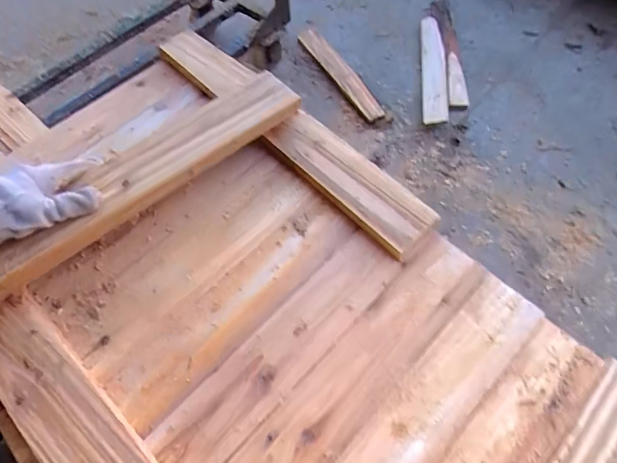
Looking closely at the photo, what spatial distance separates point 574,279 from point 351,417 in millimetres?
886

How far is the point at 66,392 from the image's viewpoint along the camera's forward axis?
16.87 inches

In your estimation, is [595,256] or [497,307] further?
[595,256]

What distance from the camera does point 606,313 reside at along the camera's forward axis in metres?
1.031

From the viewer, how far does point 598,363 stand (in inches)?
17.43

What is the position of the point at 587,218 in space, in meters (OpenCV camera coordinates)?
(0.726, -0.033, 1.130)

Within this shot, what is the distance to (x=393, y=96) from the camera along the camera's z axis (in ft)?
4.462

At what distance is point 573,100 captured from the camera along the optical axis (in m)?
1.306

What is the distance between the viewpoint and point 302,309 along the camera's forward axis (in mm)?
476

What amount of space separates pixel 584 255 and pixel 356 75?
0.805 metres

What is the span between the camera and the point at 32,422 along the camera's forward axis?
414 millimetres

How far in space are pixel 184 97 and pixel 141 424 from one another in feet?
1.464

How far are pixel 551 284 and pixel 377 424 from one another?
2.690ft

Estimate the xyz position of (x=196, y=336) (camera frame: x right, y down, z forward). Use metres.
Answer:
(-0.121, 0.114, 0.471)

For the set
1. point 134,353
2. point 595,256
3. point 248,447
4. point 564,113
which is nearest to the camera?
point 248,447

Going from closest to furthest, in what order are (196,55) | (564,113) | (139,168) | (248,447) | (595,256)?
(248,447) → (139,168) → (196,55) → (595,256) → (564,113)

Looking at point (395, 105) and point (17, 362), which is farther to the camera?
point (395, 105)

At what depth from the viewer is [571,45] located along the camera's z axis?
4.558 feet

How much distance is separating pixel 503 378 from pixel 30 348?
481 mm

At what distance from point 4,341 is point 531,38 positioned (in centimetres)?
157.2

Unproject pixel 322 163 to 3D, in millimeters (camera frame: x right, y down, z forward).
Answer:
(18, -87, 557)

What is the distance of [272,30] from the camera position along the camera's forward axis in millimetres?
1303
